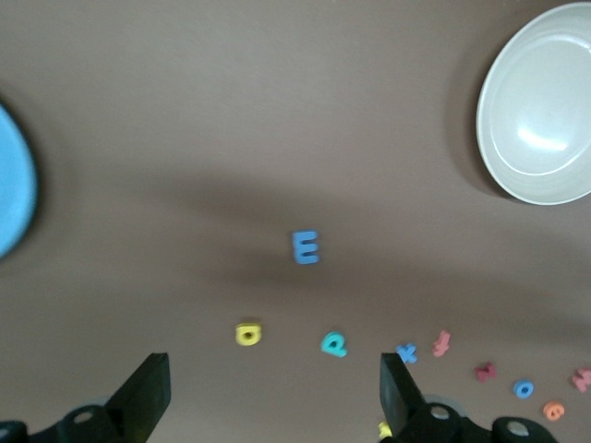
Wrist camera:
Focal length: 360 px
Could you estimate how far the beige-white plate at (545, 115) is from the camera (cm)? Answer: 38.9 centimetres, roughly.
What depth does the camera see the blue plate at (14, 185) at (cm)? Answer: Depth: 32.3 centimetres.
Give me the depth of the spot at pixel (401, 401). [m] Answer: About 0.117 metres from the camera.
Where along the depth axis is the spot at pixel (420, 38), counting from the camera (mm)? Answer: The spot at pixel (420, 38) sits about 354 millimetres away.
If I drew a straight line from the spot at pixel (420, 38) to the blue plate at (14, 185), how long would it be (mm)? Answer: Close to 410 millimetres.
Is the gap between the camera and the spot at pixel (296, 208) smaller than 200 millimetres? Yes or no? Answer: No
